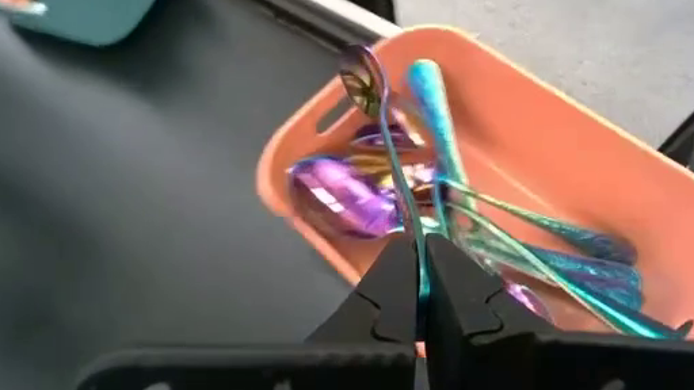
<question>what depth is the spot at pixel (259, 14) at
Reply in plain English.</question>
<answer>The camera sees the spot at pixel (259, 14) at a depth of 403 millimeters.</answer>
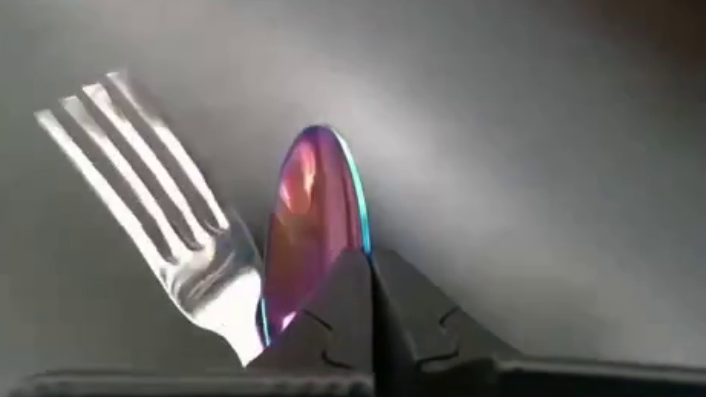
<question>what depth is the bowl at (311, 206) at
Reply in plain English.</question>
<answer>The camera sees the bowl at (311, 206) at a depth of 126 millimeters.</answer>
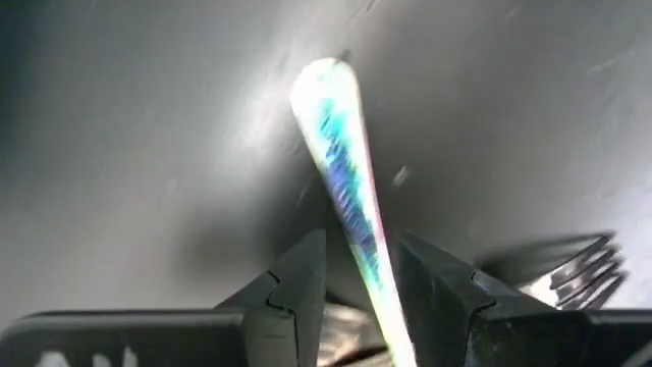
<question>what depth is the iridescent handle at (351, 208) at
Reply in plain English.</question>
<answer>The camera sees the iridescent handle at (351, 208) at a depth of 117 millimeters.</answer>
